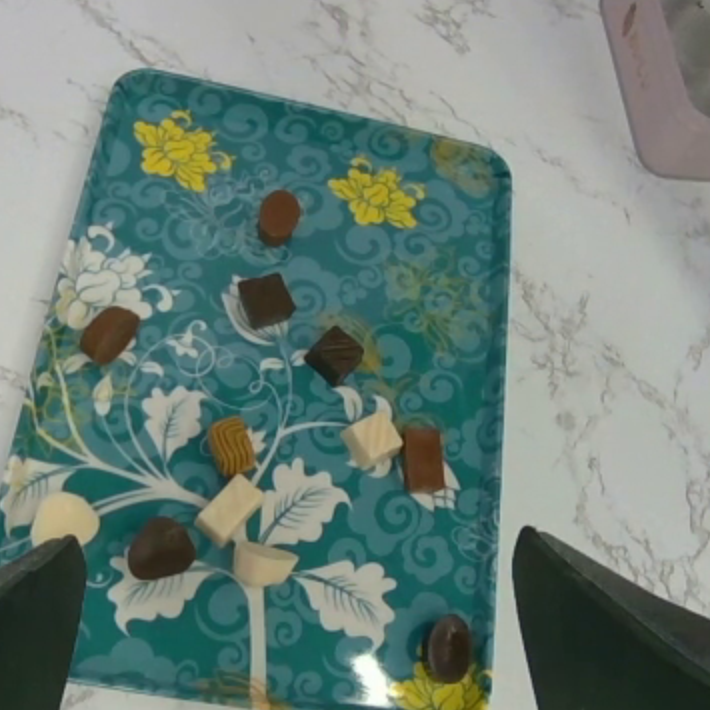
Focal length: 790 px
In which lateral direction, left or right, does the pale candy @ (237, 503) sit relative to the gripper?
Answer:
Left
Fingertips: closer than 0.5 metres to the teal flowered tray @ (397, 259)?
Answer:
Yes
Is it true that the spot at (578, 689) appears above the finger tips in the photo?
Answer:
No
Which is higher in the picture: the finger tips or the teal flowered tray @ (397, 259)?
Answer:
The teal flowered tray @ (397, 259)
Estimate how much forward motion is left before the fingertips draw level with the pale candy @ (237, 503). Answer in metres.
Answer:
0.163 metres
